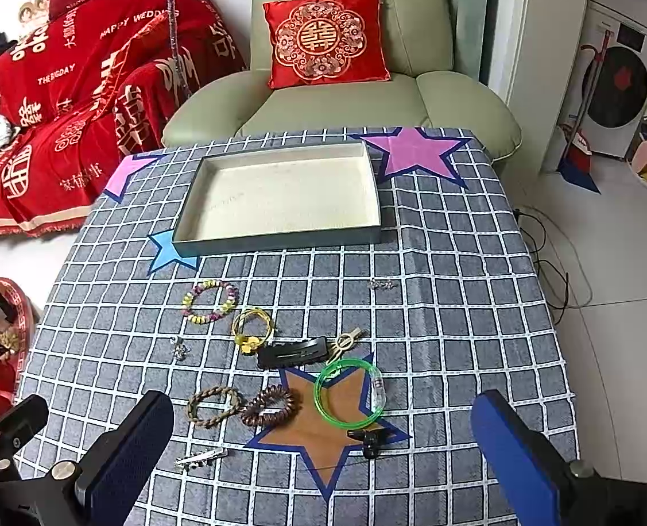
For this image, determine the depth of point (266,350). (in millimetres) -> About 386mm.
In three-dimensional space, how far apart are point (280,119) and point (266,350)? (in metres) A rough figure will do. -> Estimated: 0.73m.
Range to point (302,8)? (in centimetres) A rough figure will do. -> Around 100cm.
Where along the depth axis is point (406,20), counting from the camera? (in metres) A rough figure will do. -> Close to 1.04m.
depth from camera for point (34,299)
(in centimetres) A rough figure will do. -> Somewhere near 119cm.
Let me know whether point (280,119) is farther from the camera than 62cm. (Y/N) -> Y
